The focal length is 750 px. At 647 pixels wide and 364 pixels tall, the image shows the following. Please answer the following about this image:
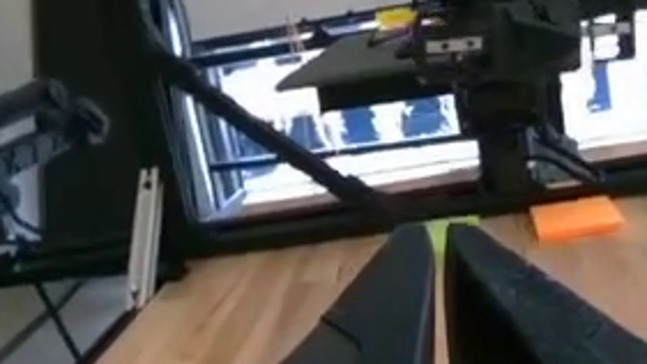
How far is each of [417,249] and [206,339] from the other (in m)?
0.561

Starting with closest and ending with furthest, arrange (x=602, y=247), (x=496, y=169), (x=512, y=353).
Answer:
(x=512, y=353)
(x=602, y=247)
(x=496, y=169)

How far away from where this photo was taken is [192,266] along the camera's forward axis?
2.670 ft

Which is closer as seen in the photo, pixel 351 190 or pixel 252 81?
pixel 351 190

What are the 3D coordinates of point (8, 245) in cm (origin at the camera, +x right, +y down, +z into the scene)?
(-35.9, 7.1, 88.4)

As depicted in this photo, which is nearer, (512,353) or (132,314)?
(512,353)

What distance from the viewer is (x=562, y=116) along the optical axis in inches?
33.81

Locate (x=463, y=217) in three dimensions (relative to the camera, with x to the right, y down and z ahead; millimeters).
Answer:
(144, 35, 761)

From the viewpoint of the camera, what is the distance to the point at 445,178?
0.841m

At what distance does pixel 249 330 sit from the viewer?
2.058 feet

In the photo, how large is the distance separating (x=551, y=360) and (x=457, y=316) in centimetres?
2.6

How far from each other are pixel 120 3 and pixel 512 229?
0.449 m

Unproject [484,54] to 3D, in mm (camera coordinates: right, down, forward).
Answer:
(125, -99, 568)

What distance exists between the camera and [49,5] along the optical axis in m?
3.009

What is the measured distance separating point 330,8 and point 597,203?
2.383 m

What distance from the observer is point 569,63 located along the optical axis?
0.543m

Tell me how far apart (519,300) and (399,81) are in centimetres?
107.5

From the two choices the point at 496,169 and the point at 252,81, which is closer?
the point at 496,169

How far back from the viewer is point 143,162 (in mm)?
803

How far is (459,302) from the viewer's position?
3.51 inches

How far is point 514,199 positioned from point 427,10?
0.843ft

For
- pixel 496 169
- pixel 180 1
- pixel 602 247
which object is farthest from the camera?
pixel 180 1

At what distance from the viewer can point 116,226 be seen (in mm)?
924
